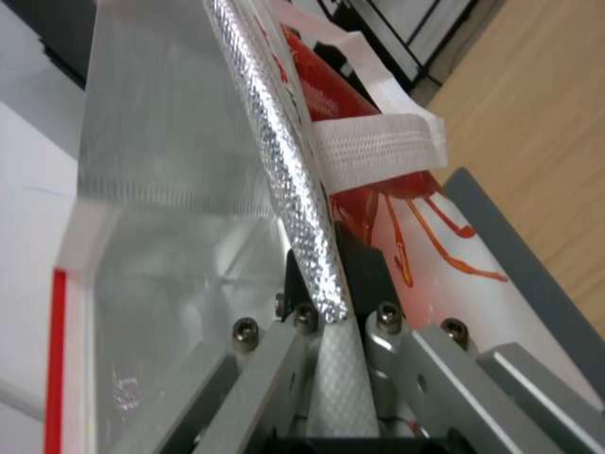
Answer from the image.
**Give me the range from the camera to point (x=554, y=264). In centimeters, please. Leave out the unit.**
29.2

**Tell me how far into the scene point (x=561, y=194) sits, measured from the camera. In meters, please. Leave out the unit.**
0.316

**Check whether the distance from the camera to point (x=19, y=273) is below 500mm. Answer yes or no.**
No.

